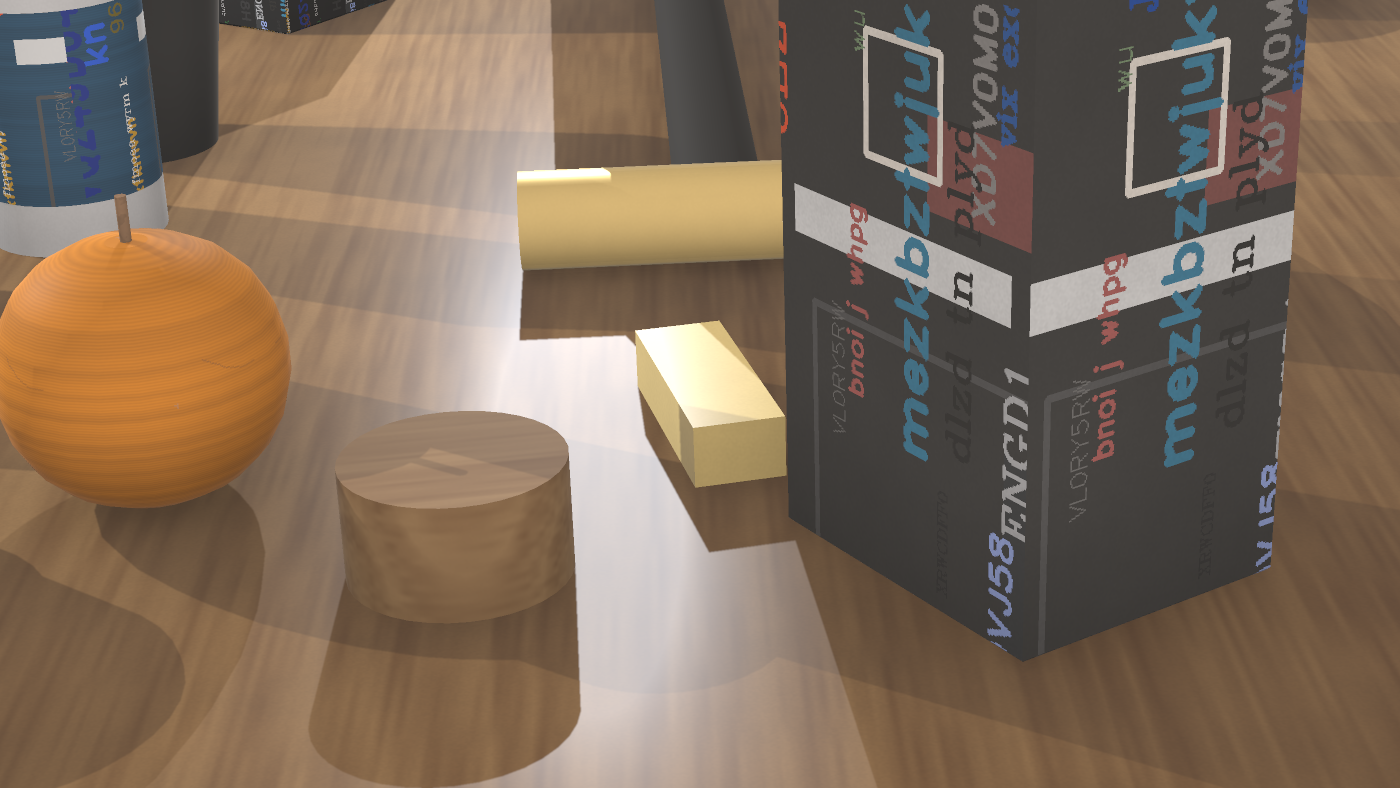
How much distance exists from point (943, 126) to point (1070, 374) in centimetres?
5.0

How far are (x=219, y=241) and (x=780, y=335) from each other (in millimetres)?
179

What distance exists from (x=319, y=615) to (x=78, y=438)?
2.59 inches

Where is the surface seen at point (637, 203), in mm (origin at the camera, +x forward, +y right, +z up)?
(651, -17, 51)

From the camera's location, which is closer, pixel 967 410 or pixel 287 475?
pixel 967 410

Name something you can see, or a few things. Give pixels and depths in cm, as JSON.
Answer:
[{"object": "block", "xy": [710, 404], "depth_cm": 54.1}, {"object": "cylinder", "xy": [456, 516], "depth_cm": 47.3}]

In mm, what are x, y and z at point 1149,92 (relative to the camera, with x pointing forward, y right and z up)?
(430, 79, 53)

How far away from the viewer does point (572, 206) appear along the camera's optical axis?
0.651 metres

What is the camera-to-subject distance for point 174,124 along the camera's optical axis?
763mm

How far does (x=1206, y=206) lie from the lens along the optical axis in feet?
1.468

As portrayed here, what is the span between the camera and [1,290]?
26.18 inches

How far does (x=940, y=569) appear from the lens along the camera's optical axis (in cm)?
47.5

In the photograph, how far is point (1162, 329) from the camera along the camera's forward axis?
1.481 ft

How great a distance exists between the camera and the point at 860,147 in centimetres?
46.3

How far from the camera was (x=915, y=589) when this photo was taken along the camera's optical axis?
484 millimetres

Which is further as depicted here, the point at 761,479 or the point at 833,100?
the point at 761,479

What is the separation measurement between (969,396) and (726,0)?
0.506 metres

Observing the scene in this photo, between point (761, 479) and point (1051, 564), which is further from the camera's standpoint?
point (761, 479)
